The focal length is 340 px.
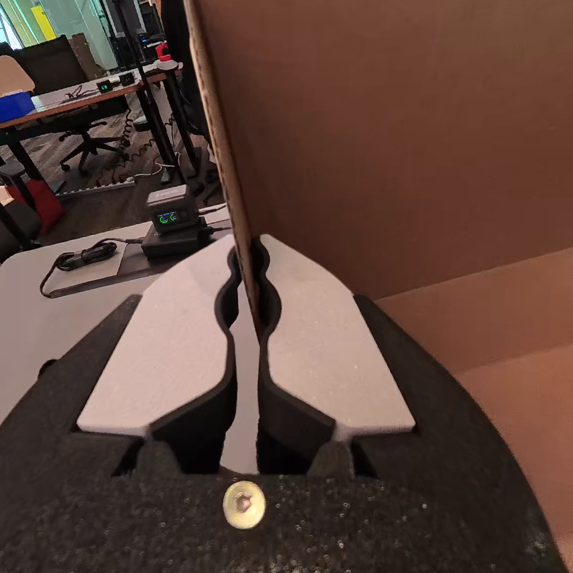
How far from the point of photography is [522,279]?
0.314 meters

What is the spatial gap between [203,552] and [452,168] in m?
0.208

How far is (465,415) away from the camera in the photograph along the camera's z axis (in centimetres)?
7.1

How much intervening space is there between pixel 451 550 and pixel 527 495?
0.063 ft

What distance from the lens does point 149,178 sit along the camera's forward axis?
2530 millimetres

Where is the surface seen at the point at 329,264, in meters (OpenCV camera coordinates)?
(0.027, -0.016, 0.237)

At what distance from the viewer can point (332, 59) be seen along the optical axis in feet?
0.435

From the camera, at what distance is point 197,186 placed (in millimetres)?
2199

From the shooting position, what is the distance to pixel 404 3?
0.124 metres

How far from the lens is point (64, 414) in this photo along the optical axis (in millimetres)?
62

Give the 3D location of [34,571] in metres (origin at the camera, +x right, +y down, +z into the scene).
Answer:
(-0.032, 0.035, 0.042)

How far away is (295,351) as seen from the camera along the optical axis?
80 millimetres

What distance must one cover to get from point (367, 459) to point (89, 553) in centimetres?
4.3

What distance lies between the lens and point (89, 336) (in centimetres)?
7.8

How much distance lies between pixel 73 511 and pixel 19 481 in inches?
0.55

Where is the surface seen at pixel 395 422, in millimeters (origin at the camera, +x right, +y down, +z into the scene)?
(19, 25, 68)
